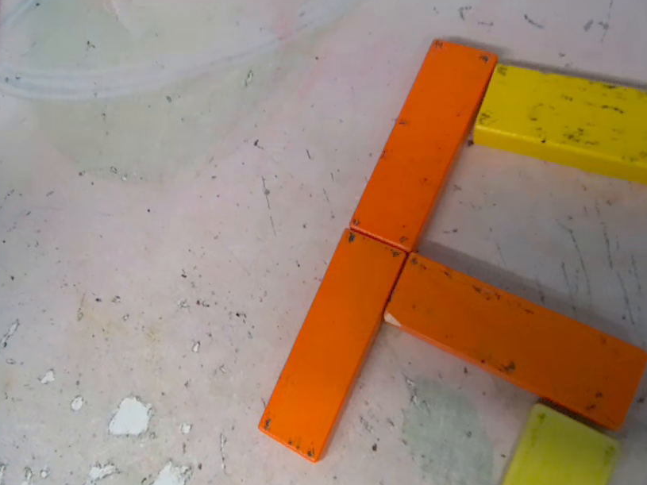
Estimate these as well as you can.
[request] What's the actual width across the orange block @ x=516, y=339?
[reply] I'd estimate 3.0cm.
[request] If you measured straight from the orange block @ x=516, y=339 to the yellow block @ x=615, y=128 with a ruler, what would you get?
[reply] Estimated: 8.6cm.
